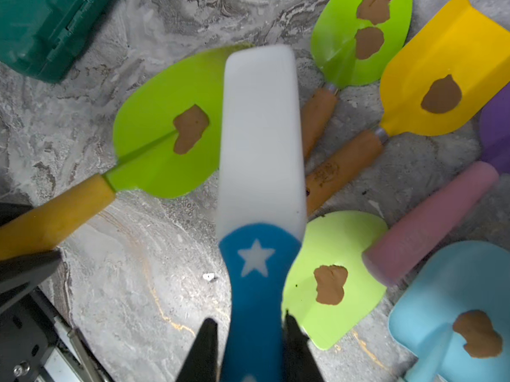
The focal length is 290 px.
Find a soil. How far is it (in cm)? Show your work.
Location: (190, 127)
Opposite edges: (175, 141), (204, 112)
Size in pixels = √((204 - 175)² + (141 - 112)²) = 41 px
Physical size ≈ 2.4 cm
Depth = focal length · physical size / size in pixels = 290 · 2.4 / 41 = 17.0 cm
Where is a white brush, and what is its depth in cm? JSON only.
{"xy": [261, 135], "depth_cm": 11.7}
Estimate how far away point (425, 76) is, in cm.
21.9
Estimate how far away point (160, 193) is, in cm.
17.1
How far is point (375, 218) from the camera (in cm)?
20.9
